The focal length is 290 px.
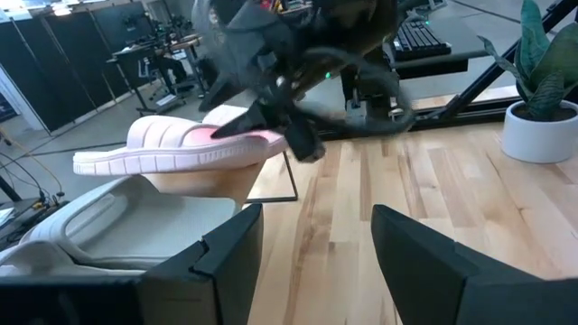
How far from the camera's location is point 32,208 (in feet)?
8.097

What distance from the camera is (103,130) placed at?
416.3cm

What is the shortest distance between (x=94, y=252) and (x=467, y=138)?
63.0 centimetres

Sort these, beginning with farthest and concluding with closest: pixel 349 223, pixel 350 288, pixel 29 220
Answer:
pixel 29 220 → pixel 349 223 → pixel 350 288

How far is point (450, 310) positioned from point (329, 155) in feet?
1.960

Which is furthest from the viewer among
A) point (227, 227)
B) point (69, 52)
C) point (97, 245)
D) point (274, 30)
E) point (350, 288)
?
point (69, 52)

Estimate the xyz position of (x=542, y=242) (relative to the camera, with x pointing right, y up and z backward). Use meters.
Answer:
(0.310, -0.095, -0.358)

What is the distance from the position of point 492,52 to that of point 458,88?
42.1 centimetres

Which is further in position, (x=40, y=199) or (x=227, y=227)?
(x=40, y=199)

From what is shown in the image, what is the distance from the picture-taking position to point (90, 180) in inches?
112.94

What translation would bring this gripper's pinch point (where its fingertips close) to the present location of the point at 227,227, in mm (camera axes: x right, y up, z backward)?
(-28, 1, 26)

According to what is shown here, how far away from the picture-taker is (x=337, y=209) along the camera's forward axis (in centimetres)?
49.8

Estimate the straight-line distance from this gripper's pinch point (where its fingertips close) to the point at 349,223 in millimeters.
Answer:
372

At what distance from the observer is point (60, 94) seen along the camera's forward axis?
14.515 ft

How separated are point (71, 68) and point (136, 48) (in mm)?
1314

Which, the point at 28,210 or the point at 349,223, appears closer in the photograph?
the point at 349,223

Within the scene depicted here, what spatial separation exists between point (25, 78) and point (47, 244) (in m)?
5.474

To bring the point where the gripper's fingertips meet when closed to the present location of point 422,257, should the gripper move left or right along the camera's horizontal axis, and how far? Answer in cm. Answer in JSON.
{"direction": "right", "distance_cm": 2.2}

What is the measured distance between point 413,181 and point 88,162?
47.0 centimetres

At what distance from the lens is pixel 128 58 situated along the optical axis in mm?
3989

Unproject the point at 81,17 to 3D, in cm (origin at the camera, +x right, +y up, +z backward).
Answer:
(-308.2, 216.9, -425.0)

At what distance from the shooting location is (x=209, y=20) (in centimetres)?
23.9

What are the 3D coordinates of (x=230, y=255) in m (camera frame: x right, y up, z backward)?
(-0.014, -0.021, -0.067)

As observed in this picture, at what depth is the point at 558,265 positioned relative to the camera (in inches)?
13.01

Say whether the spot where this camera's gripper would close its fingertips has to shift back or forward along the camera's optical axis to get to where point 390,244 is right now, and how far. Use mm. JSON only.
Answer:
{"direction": "back", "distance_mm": 21}

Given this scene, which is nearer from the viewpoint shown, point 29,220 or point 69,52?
point 29,220

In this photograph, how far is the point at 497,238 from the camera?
378mm
